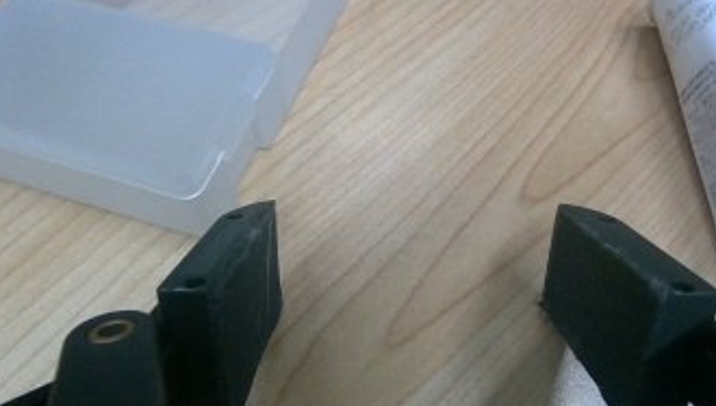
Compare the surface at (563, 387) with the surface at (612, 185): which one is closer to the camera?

The surface at (563, 387)

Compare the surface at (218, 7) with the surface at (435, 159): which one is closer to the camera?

The surface at (435, 159)

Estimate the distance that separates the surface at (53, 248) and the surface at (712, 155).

Roughly 16.1cm

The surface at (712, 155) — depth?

Roughly 11.2cm

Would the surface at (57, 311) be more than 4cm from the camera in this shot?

Yes

